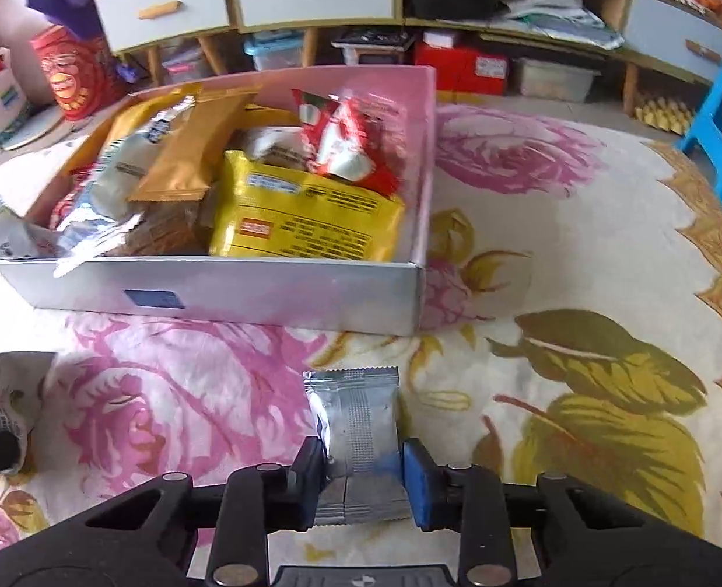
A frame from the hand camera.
depth of the small silver packet at <361, 429>: 0.136 m
the point at <416, 470> z distance from camera: 0.104 m
the point at <282, 300> depth (from camera): 0.184 m
the point at <593, 399> depth estimate: 0.173 m
